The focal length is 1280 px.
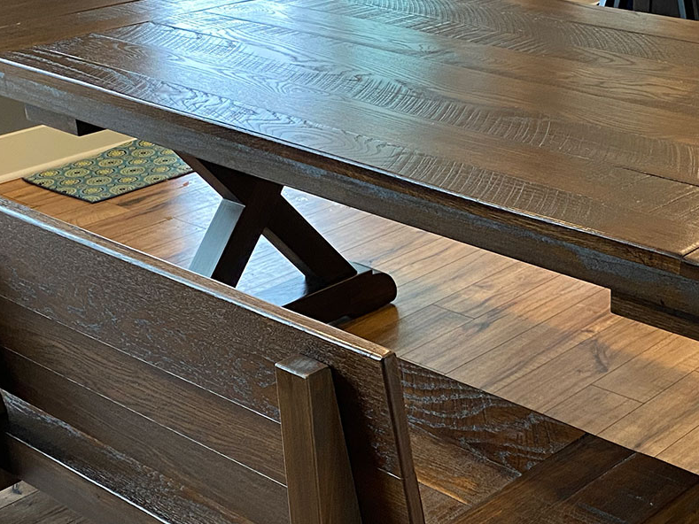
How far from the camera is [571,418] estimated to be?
2.42m

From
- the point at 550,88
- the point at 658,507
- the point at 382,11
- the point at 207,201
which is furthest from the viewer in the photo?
the point at 207,201

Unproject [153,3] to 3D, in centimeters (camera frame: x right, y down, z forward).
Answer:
(-38, -50, 257)

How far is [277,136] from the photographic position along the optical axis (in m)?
1.75

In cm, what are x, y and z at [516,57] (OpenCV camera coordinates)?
(27, -32, 206)

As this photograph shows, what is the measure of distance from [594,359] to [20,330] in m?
1.47

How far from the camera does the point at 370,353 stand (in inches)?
40.7

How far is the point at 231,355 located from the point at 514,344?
1.63m

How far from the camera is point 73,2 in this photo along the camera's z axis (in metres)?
2.59

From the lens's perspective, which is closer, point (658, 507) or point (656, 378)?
point (658, 507)

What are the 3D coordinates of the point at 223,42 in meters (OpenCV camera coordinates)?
(-0.21, -0.37, 2.25)

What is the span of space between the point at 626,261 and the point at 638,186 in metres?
0.18

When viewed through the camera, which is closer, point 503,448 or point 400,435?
point 400,435

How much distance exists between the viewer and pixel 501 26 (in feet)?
7.40

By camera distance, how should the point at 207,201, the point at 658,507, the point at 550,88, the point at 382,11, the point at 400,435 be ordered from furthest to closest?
the point at 207,201 → the point at 382,11 → the point at 550,88 → the point at 658,507 → the point at 400,435

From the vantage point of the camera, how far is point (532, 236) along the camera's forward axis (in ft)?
4.78

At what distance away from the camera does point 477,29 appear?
2244mm

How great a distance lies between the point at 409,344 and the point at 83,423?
133cm

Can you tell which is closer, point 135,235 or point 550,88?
point 550,88

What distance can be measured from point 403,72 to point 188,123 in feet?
1.18

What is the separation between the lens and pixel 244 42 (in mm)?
2242

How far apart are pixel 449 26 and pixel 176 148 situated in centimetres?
59

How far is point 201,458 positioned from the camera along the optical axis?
1.31 metres
